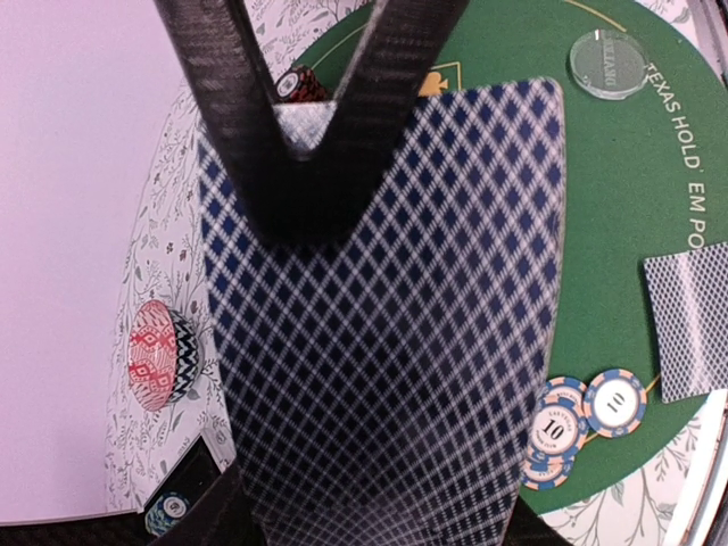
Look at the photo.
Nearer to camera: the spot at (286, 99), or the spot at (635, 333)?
Between the spot at (286, 99) and the spot at (635, 333), the lens is nearest to the spot at (635, 333).
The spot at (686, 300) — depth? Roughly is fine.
The distance from the camera to the spot at (686, 300) is 17 centimeters.
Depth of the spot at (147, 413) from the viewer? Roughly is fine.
In camera coordinates, the spot at (147, 413) has a depth of 44 centimeters.
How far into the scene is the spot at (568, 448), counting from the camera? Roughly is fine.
Seen from the camera, the spot at (568, 448) lies at a depth of 18 centimeters.
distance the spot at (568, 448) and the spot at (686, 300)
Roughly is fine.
The segment joining the spot at (568, 448) and the spot at (686, 300) has a length of 11 centimeters.
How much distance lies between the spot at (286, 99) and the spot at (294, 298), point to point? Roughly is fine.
As the crow flies, the spot at (286, 99) to the spot at (294, 298) is 32 centimeters.
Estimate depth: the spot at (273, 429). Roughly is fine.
From the viewpoint of this photo, the spot at (273, 429) is 7 centimeters away.
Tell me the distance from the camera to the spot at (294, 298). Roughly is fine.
The camera sees the spot at (294, 298) at a depth of 6 centimeters.
